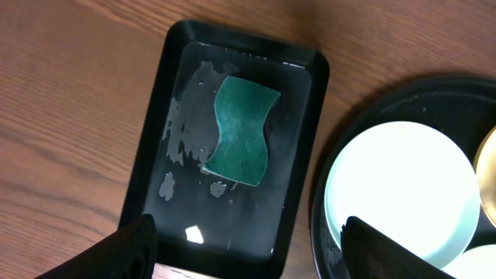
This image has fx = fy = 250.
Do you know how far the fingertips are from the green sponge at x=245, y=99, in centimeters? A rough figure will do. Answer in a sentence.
From the end effector fingertips to the green sponge at x=245, y=99 it is 21 centimeters.
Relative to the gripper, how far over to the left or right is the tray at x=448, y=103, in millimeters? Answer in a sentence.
The lateral move that lines the hand up with the tray at x=448, y=103 is 252 millimeters right.
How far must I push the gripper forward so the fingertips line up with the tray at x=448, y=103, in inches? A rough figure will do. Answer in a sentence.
In the pointing direction, the distance still to close between the jaws and the tray at x=448, y=103 is 9 inches.
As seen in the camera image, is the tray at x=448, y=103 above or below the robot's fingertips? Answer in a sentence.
The tray at x=448, y=103 appears above the robot's fingertips in the camera image.
